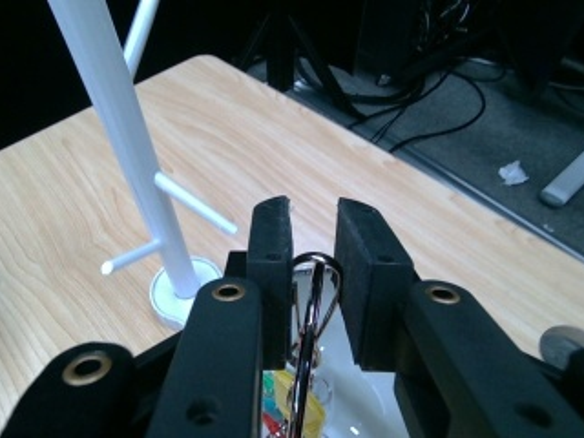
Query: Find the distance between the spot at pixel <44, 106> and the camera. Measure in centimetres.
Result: 103.0 cm or so.
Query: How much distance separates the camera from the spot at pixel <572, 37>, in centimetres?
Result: The camera is 116.1 cm from the spot at pixel <572, 37>.
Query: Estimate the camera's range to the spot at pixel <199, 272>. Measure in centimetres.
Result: Depth: 32.0 cm.
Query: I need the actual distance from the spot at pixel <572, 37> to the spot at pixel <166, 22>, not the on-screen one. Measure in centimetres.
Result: I'd say 119.2 cm.
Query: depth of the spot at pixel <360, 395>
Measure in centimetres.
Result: The depth is 26.2 cm.
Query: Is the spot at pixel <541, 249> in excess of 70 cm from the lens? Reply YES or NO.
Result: NO
